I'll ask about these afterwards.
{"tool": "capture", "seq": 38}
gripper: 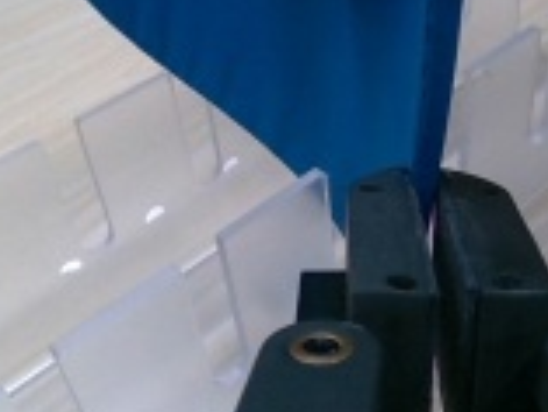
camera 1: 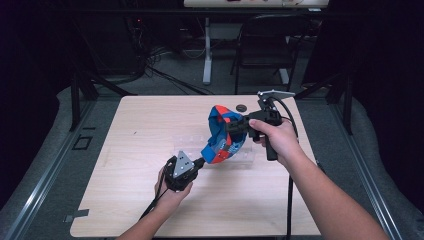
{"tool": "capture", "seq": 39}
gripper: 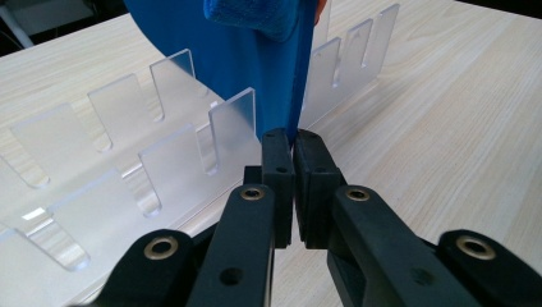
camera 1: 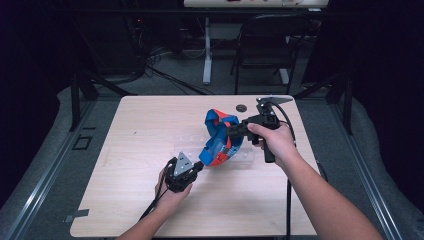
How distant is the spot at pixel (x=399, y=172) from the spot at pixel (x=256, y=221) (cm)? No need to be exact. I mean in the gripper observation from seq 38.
5

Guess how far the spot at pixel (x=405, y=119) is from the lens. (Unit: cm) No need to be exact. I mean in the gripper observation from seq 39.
23

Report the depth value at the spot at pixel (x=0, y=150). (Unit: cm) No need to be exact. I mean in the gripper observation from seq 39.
22

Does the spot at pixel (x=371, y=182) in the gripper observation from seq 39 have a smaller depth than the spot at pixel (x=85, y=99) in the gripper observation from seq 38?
Yes

